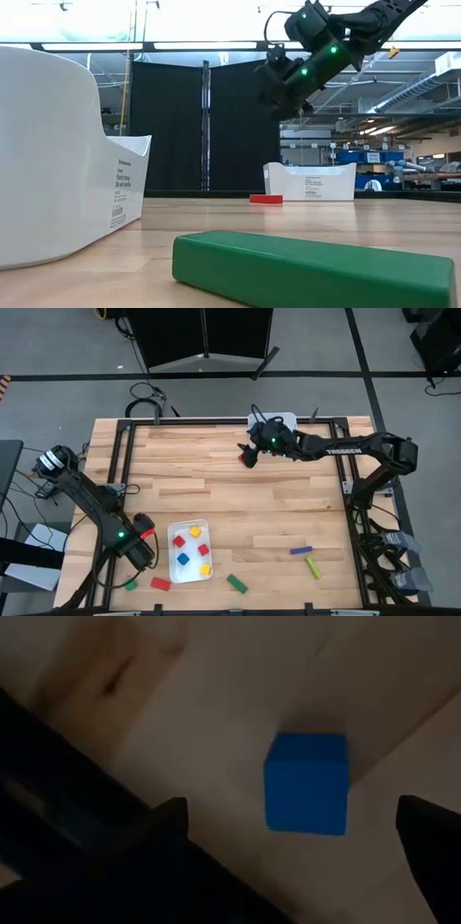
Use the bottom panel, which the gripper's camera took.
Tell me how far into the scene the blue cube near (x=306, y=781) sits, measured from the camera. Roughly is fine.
12 centimeters.
